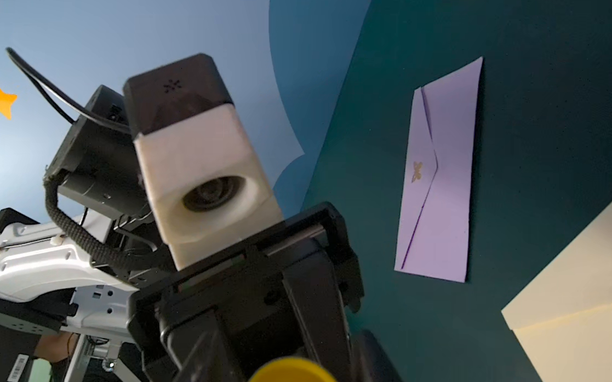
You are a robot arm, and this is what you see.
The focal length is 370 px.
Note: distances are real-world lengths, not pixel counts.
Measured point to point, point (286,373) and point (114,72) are 0.702 m apart.
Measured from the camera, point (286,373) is 0.086 m away.
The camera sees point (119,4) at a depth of 0.615 m.
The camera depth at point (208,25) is 0.662 m.
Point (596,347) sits 0.256 m from the camera.
